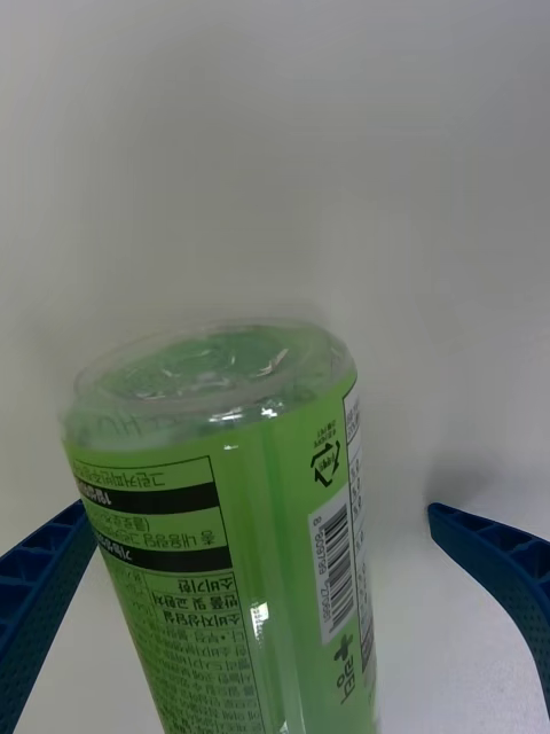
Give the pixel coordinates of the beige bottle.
No beige bottle in view

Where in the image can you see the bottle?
[230, 506]

